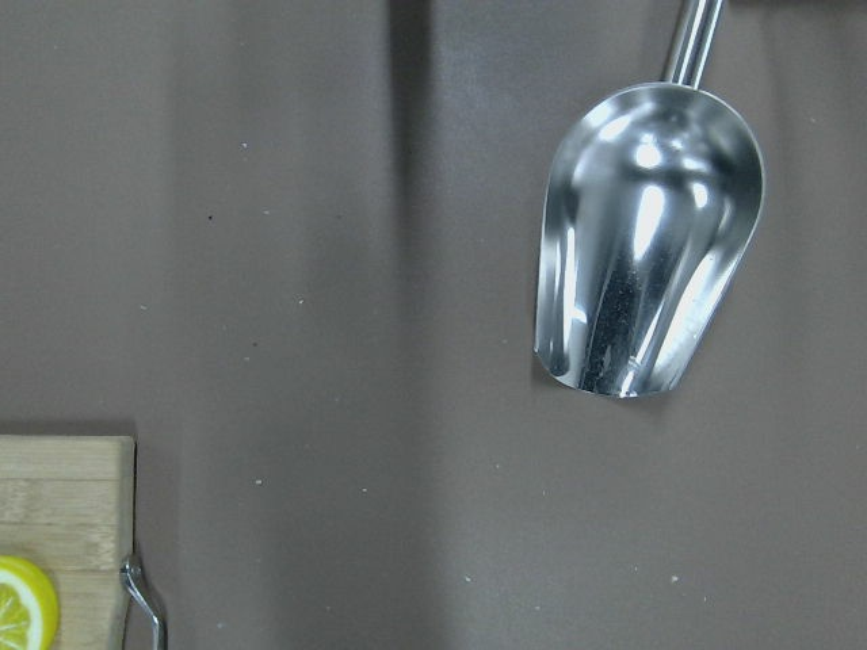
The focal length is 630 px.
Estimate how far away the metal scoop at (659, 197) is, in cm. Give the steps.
Physical size ≈ 9.8 cm
Opposite edges: (549, 179), (760, 214)
Size in the image = √((760 − 549)² + (214 − 179)²) = 214 px
Distance = focal length × physical size / size in the image = 630 × 9.8 / 214 = 28.9 cm
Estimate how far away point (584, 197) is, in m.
0.298
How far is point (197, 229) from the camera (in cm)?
34.0
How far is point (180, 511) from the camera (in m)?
0.330
